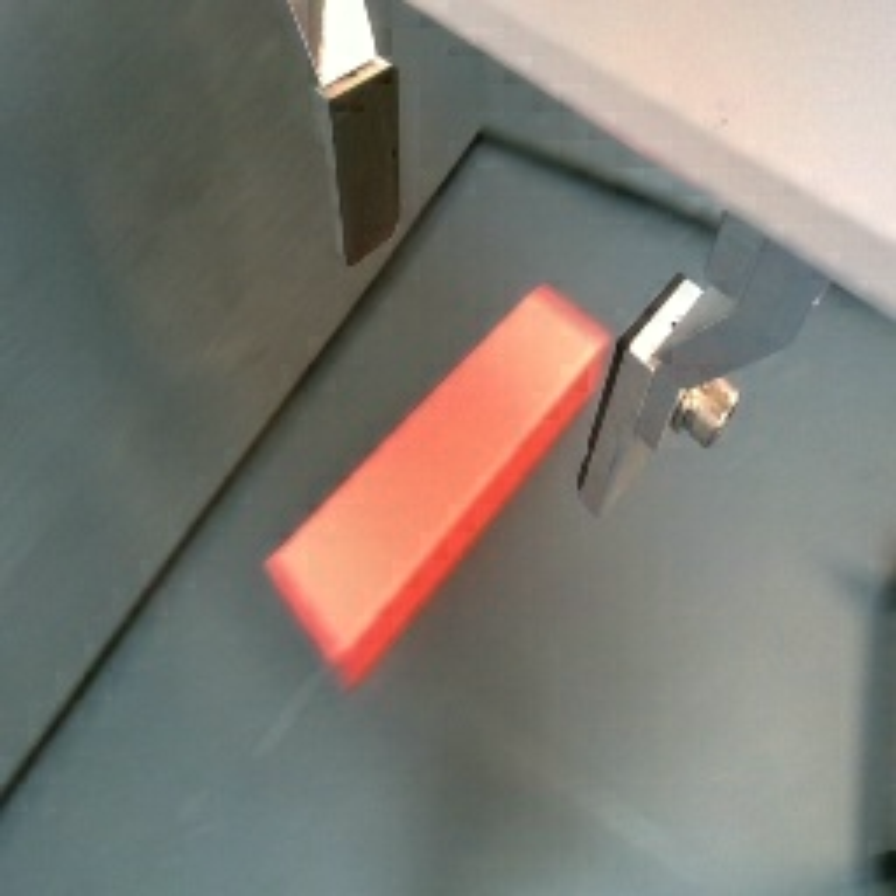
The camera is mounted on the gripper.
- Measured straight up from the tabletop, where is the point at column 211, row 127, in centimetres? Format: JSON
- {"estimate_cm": 7.2}
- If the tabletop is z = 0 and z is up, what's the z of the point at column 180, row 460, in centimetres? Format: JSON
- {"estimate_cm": 2.1}
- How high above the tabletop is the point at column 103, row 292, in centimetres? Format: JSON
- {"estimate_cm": 6.1}
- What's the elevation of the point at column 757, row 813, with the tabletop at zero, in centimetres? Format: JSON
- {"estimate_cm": 0.0}
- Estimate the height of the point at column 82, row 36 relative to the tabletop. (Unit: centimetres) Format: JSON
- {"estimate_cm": 10.4}
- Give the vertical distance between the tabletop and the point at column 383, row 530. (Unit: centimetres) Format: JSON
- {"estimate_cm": 2.5}
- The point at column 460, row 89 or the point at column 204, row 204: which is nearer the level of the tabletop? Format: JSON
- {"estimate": "point at column 460, row 89"}
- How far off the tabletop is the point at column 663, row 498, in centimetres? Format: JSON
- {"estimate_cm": 0.0}
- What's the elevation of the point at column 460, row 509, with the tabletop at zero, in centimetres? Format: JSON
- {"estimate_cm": 2.5}
